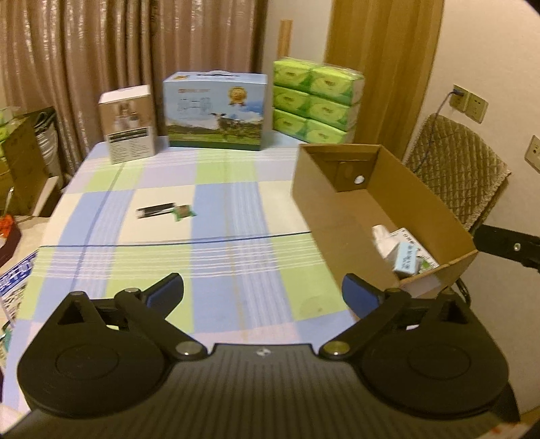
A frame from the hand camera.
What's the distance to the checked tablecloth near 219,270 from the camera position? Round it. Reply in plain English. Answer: The checked tablecloth near 219,270 sits 41 cm from the camera.
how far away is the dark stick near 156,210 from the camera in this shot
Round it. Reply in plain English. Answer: The range from the camera to the dark stick near 156,210 is 49 cm.
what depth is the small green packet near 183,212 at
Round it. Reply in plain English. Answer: The small green packet near 183,212 lies at roughly 50 cm from the camera.
